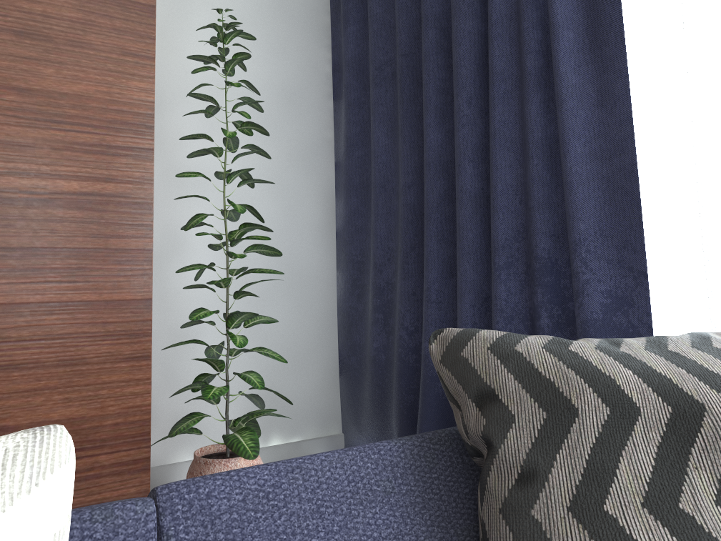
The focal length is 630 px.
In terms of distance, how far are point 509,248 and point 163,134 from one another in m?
1.51

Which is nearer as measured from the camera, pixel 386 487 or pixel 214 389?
pixel 386 487

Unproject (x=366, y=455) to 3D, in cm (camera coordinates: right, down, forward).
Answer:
(1, 24, 84)

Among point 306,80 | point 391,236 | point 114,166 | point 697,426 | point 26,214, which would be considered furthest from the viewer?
point 306,80

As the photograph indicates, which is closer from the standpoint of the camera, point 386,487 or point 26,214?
point 386,487

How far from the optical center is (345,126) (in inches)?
117

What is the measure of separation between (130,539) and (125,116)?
1180 mm

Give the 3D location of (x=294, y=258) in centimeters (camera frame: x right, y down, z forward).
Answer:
(-31, -6, 297)

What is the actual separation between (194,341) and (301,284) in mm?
844

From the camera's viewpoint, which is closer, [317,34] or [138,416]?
[138,416]

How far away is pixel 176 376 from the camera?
2.65m

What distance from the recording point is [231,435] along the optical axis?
82.3 inches

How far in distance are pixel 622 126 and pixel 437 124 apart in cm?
79

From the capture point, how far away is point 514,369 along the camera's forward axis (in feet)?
2.80

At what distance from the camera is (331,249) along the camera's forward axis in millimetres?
3079

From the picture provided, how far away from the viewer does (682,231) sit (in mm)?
1760

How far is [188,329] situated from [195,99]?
1.00 meters

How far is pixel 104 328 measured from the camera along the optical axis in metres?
1.51

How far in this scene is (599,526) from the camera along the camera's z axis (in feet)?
2.38

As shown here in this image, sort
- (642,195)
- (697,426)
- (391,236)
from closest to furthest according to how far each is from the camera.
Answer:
(697,426) → (642,195) → (391,236)

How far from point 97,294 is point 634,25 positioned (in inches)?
66.4

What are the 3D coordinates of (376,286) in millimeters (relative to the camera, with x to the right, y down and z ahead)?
(69, 70, 2779)

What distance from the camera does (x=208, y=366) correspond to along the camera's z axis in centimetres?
273
